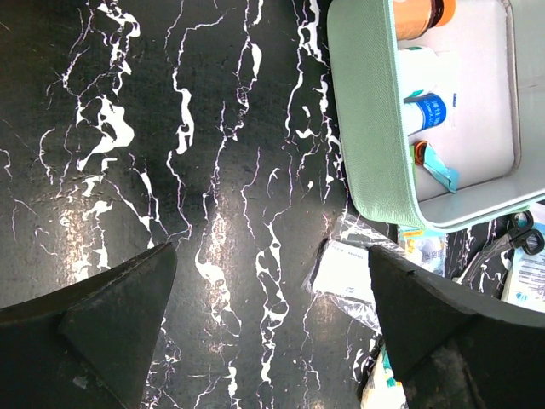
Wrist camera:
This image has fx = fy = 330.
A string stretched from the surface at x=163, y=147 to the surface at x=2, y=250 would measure 0.135 m.
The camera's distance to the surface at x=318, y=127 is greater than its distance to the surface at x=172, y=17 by 0.055 m.
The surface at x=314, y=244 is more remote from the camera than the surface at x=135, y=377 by 0.216 m.
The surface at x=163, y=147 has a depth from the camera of 0.265 m.
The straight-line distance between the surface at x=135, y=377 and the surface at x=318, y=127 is 0.259 m.
